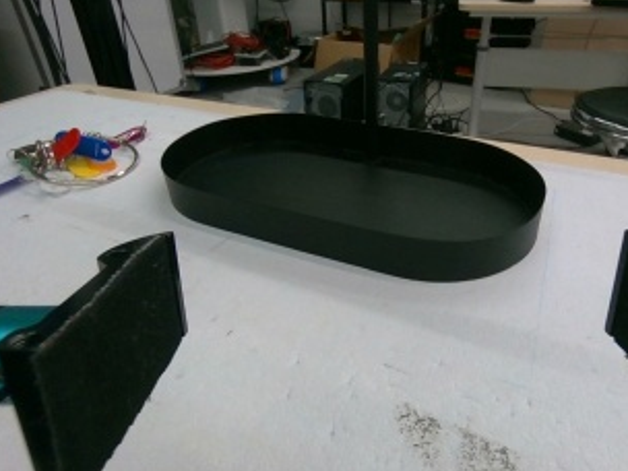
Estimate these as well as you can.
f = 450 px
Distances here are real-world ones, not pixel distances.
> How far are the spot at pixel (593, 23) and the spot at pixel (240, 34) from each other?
196.2 cm
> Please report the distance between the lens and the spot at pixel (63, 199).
38.2 cm
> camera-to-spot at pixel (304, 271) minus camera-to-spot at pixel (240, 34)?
-252.2 cm
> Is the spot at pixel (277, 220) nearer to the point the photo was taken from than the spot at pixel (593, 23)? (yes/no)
yes
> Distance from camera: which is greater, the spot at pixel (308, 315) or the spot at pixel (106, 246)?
the spot at pixel (106, 246)
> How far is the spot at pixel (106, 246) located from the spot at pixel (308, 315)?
15.9 cm
